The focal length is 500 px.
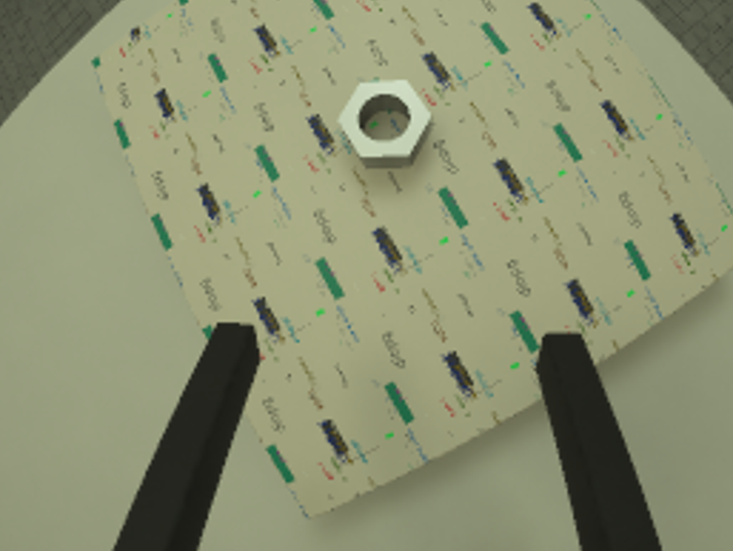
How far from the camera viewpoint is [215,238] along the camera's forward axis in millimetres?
213

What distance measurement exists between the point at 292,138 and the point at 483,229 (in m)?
0.090

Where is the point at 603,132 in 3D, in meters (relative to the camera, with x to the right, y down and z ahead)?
(0.102, -0.062, 0.195)

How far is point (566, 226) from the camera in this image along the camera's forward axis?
195 millimetres

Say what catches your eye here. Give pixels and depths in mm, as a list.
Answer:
- nut [375,104]: 199 mm
- box [429,246]: 201 mm

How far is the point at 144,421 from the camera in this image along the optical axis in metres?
0.243

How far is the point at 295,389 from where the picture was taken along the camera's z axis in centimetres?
20.4

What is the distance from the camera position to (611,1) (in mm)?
228

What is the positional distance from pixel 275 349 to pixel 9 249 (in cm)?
20.1

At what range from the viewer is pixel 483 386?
0.195 metres

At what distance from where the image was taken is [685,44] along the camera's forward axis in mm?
1037

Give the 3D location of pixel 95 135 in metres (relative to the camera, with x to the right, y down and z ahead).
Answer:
(-0.160, -0.082, 0.260)

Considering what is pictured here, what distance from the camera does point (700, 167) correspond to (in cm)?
18.8
